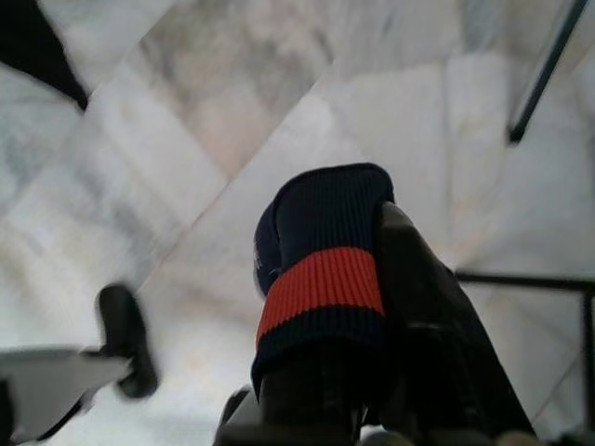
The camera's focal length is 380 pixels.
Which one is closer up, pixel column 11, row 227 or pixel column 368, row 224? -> pixel column 368, row 224
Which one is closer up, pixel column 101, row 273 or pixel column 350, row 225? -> pixel column 350, row 225
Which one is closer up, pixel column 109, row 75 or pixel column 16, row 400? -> pixel column 16, row 400
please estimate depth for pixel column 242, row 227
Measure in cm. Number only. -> 64
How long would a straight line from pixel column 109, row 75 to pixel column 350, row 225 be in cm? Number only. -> 76
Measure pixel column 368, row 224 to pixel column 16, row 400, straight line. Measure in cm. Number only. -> 42
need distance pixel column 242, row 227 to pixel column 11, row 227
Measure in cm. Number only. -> 41
